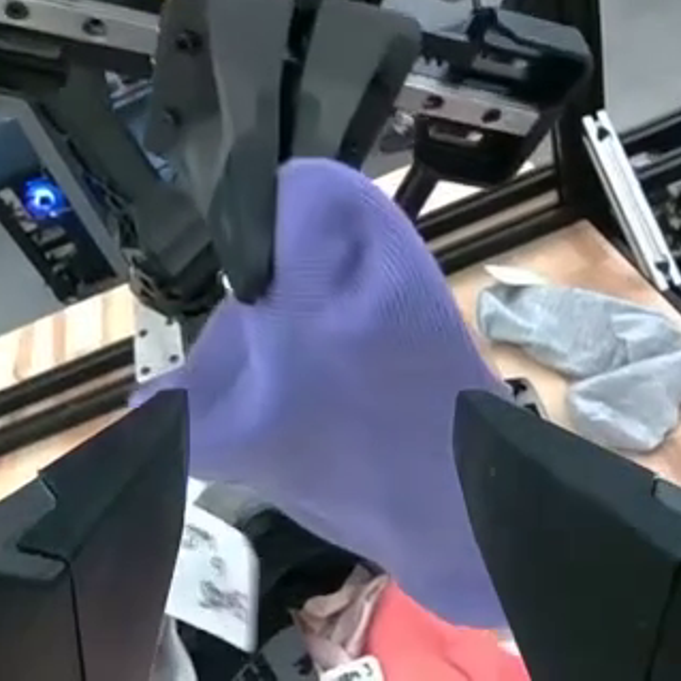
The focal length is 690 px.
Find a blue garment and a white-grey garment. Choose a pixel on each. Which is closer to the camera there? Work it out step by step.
Blue garment: at (327, 372), depth ≈ 15.0 cm
White-grey garment: at (596, 338), depth ≈ 50.6 cm
Comparison: 15.0 < 50.6
Closer: blue garment
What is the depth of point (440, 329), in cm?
14.3
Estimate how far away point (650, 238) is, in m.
0.547
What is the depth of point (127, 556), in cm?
7.3
